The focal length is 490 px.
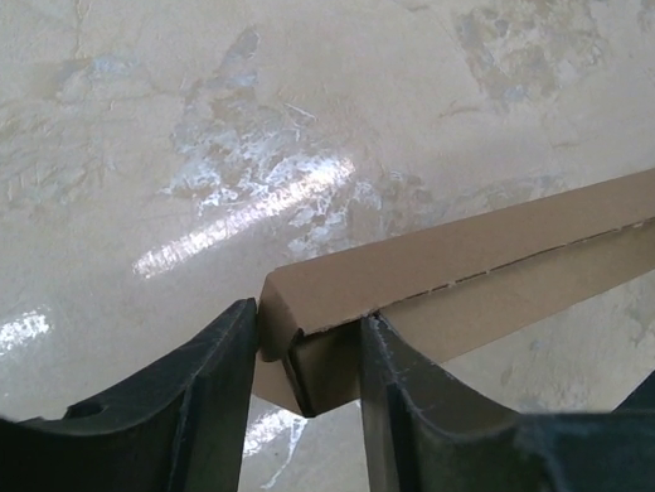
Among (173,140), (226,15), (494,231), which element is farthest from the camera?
(226,15)

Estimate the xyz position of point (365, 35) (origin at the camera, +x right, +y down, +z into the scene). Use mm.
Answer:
(26, -140, 324)

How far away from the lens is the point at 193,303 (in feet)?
0.866

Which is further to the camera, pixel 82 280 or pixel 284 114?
pixel 284 114

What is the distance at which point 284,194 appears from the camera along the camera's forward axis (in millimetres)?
289

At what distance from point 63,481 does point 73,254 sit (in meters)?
0.228

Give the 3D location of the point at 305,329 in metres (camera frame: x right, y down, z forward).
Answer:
(-0.006, 0.023, 0.134)

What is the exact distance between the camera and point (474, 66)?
348 mm

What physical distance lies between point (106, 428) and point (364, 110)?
282 millimetres

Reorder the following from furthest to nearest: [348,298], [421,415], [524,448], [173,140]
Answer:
1. [173,140]
2. [348,298]
3. [421,415]
4. [524,448]

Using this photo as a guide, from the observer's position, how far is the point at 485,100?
346 millimetres

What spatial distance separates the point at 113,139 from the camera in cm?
26.4

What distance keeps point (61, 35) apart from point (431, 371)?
275 millimetres

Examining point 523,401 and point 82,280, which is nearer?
point 82,280

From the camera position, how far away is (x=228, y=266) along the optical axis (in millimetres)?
272

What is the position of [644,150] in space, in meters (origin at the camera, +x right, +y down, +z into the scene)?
(0.256, -0.077, 0.387)

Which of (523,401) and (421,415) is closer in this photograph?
(421,415)

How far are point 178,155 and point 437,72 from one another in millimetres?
186

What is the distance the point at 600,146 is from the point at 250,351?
1.144ft

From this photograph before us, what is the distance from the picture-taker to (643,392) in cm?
34.8

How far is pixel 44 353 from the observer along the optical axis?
23.9 cm

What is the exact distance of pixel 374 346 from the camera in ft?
0.355

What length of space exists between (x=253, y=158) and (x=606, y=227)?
187 millimetres
